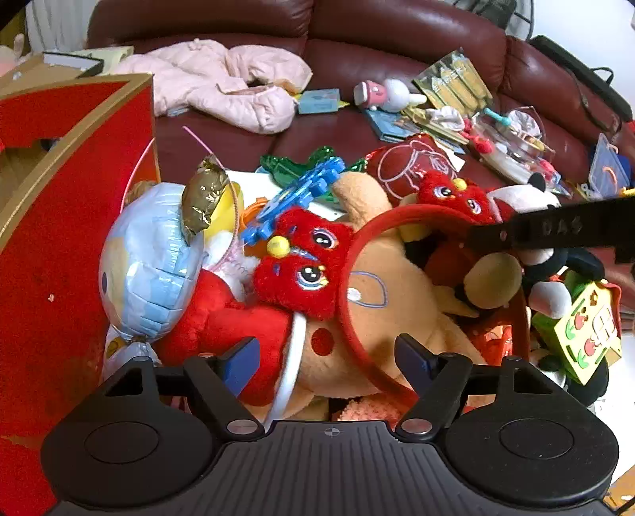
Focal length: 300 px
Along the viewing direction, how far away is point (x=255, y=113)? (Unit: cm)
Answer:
Approx. 59.5 centimetres.
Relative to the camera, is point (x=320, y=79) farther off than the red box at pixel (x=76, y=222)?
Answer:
Yes.
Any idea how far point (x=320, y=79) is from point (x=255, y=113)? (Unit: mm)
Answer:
Approx. 341 millimetres.
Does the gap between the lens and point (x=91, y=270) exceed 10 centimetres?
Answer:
Yes.
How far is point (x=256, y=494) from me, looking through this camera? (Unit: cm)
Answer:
Approx. 4.0 centimetres.
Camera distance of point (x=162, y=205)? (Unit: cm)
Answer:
Approx. 12.9 centimetres.
